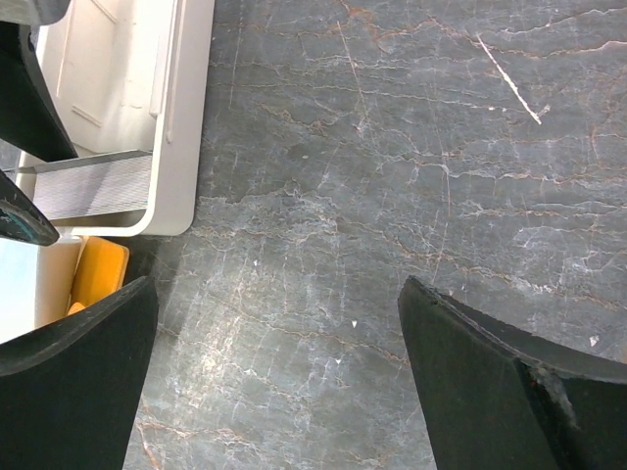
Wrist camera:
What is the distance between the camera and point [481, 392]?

91 millimetres.

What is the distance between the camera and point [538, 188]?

247 millimetres.

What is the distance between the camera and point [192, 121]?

272 millimetres.

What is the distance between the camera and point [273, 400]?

253 millimetres.

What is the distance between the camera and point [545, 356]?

81 millimetres.

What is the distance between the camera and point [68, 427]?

83 millimetres.

